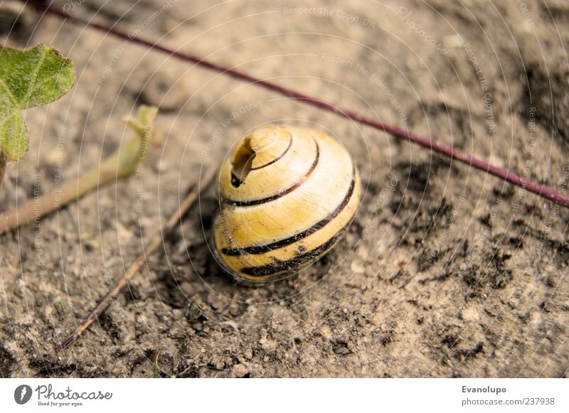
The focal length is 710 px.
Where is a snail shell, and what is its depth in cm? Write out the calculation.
Pixel: (283, 201)
Opposite edges: (230, 274), (330, 137)
Apparent size = √((330 − 230)² + (274 − 137)²) = 170 px
True size ≈ 2.0 cm
Depth = focal length × true size ÷ apparent size = 710 × 2.0 ÷ 170 = 8.4 cm
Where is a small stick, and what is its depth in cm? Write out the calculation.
Pixel: (142, 257)
Opposite edges: (64, 348), (215, 170)
Apparent size = √((215 − 64)² + (348 − 170)²) = 233 px
True size ≈ 3.2 cm
Depth = focal length × true size ÷ apparent size = 710 × 3.2 ÷ 233 = 9.8 cm
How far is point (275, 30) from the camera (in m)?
0.119
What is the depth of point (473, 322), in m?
0.087
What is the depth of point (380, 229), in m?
0.096
